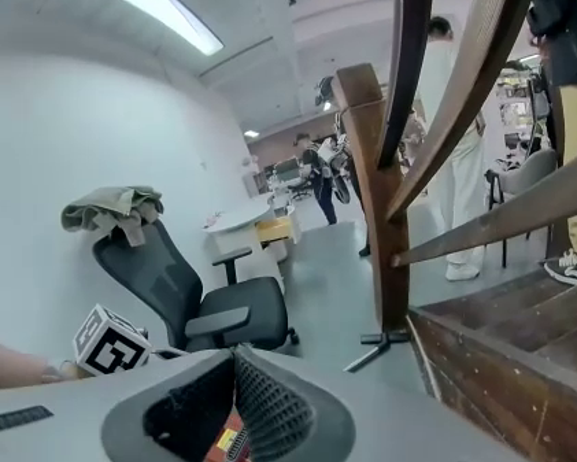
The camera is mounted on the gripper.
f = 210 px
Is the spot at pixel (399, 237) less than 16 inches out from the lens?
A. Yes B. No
B. No
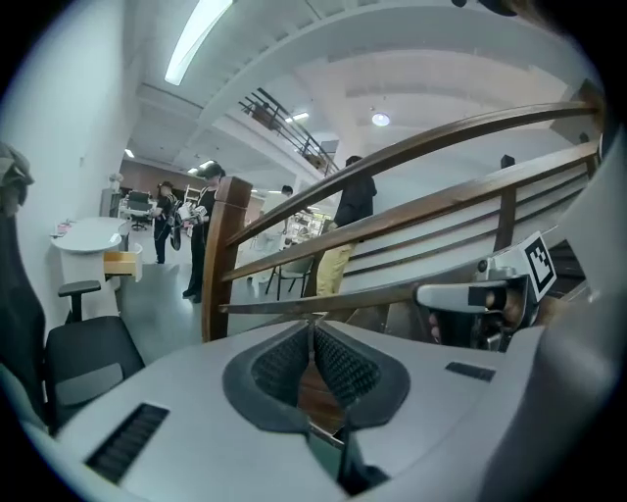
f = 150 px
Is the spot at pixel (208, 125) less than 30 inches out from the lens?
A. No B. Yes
A. No
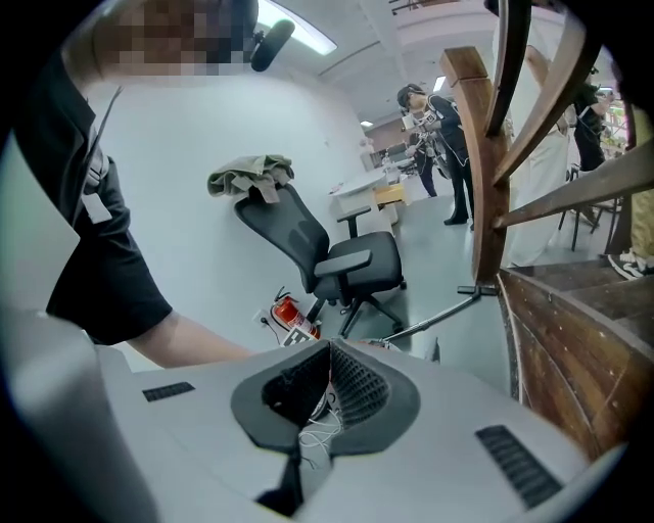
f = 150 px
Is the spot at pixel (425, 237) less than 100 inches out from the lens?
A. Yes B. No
A. Yes
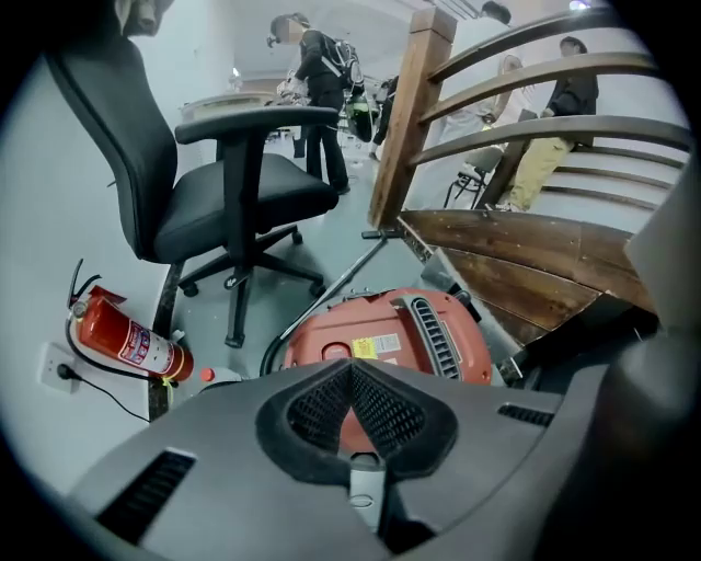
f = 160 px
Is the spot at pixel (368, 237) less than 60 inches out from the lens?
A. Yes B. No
A. Yes
